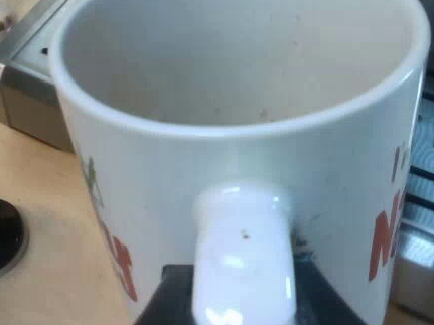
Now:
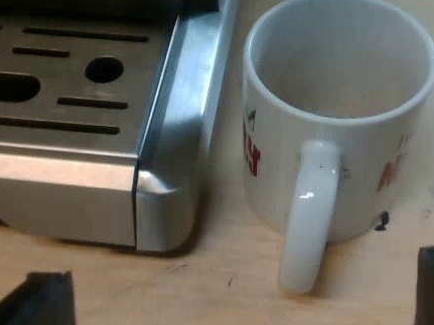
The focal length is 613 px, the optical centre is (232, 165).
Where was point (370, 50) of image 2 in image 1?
out of view
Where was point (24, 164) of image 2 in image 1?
hidden
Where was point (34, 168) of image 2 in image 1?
hidden
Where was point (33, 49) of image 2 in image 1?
hidden
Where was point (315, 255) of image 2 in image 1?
out of view
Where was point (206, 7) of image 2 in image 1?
out of view
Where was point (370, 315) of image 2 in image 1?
out of view
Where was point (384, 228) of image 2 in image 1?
out of view
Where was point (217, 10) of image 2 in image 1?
out of view
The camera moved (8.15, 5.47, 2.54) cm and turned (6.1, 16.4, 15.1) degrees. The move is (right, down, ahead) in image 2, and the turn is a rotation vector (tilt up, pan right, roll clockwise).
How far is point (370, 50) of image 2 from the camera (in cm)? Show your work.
Match in image 1: out of view, so can't triangulate
Estimated depth ≈ 29.9 cm
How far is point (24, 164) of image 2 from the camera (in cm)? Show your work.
Match in image 1: hidden, so can't triangulate
Estimated depth ≈ 27.5 cm
